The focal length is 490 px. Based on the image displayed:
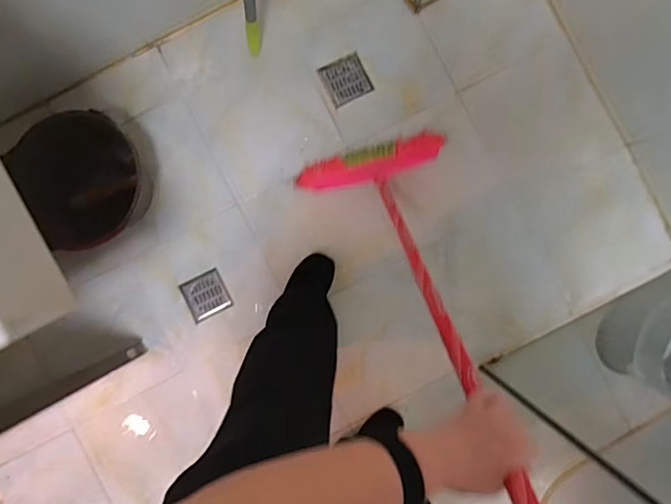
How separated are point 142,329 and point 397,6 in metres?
0.995

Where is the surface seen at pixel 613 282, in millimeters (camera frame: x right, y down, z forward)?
(677, 75, 1201)

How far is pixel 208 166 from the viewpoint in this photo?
3.968 feet

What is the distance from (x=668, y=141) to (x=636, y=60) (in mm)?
196

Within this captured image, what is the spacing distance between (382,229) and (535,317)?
17.20 inches

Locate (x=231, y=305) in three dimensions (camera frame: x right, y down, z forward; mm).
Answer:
(-254, 132, 1204)

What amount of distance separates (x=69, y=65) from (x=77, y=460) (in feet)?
3.090

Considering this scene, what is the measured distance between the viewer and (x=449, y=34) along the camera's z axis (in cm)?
120.3

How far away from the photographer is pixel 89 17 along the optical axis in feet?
3.481

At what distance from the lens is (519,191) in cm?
122.6

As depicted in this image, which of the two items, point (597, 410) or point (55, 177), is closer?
point (55, 177)

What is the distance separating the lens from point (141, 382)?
3.915ft

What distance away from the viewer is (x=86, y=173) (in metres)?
1.089

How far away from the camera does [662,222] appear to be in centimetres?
117.3

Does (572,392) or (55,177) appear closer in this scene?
(55,177)

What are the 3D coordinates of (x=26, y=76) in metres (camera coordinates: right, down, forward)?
(-0.654, -0.372, 1.043)

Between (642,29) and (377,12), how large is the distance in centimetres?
58.5

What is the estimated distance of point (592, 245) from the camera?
3.935ft

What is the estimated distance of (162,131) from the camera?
3.958 feet

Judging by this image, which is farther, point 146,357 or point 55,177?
point 146,357

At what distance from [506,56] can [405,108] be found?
29.0cm
